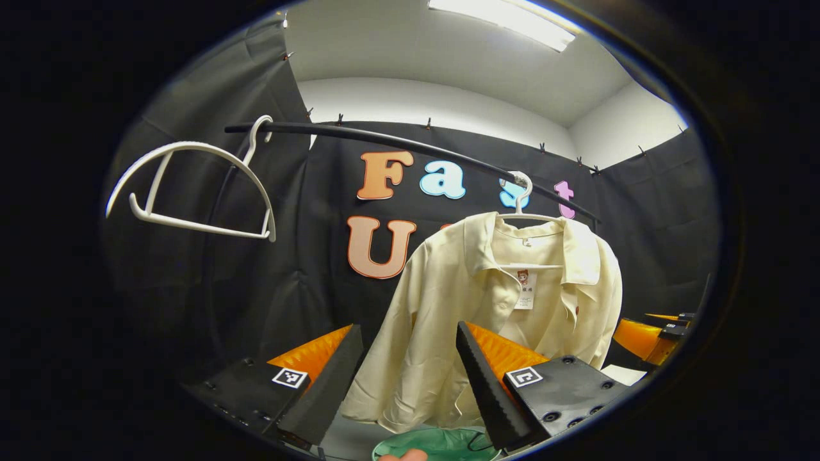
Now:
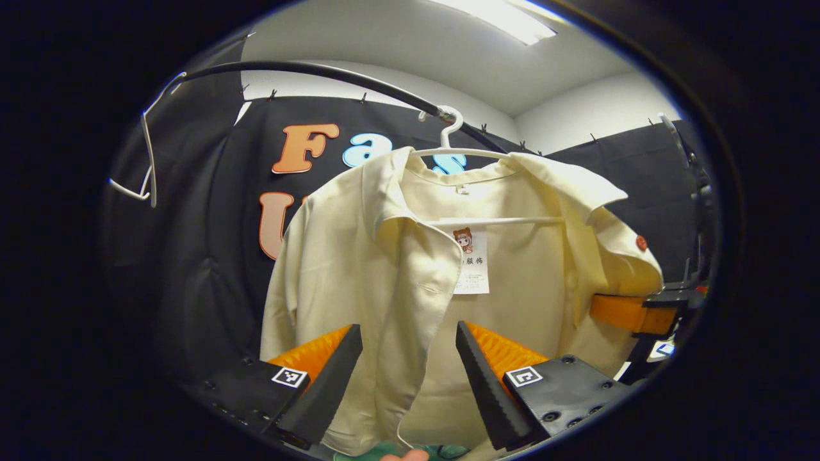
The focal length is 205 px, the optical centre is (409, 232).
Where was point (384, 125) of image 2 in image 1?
[453, 151]
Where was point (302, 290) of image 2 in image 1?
[424, 301]
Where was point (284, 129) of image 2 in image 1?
[362, 156]
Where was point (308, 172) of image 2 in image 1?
[391, 199]
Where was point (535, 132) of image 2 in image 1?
[589, 144]
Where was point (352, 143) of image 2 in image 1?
[427, 171]
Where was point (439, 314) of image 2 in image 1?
[505, 319]
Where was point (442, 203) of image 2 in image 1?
[513, 252]
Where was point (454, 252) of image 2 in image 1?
[516, 287]
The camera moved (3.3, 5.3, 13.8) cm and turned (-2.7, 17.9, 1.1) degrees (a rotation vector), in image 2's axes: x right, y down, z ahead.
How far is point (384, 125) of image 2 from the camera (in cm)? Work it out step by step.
Same point in image 1: (453, 151)
Lens distortion: too large to triangulate
Depth ≈ 85.1 cm
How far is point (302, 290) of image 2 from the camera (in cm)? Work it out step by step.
Same point in image 1: (424, 301)
Lens distortion: too large to triangulate
Depth ≈ 18.0 cm
